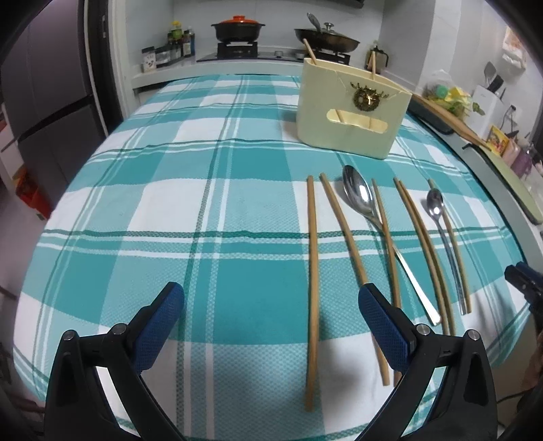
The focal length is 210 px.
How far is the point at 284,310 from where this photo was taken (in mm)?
144

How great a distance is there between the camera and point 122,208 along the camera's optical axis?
0.634 feet

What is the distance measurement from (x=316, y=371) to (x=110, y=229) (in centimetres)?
23.0

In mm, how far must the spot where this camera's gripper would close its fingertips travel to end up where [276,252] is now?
47

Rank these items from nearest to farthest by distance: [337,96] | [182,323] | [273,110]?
[182,323] < [337,96] < [273,110]

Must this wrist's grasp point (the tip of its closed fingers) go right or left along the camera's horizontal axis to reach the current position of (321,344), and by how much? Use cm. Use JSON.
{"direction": "right", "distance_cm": 3.7}

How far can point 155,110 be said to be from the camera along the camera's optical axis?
1.261 feet

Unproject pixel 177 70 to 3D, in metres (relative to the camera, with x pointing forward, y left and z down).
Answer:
(0.535, 0.324, -0.541)

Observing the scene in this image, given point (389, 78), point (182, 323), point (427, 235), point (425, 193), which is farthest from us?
point (389, 78)

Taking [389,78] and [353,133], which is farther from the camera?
[389,78]

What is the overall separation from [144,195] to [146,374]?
7.29 inches

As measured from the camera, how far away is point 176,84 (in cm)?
52.9

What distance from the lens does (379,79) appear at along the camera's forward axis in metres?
0.276

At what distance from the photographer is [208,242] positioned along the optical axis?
0.177 meters

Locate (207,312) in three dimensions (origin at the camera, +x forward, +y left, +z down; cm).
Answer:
(13.8, 4.5, 6.4)

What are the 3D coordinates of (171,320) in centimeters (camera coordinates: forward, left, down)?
(9.4, 5.2, 5.1)

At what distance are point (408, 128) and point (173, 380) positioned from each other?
647mm

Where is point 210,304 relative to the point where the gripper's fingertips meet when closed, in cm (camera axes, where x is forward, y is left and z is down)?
(1.2, 4.3, 2.4)

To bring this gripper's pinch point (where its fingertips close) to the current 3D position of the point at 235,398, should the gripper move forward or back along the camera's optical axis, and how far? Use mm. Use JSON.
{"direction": "back", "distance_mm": 31}

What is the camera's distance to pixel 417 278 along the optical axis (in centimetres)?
16.4

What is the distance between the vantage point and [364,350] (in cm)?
12.3

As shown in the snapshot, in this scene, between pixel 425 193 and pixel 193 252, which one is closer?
pixel 193 252

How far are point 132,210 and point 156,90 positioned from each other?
683 millimetres

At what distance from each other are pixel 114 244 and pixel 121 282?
4.5 centimetres

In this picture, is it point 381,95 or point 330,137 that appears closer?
point 381,95

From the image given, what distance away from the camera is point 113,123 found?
579mm

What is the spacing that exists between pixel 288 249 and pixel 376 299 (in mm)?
98
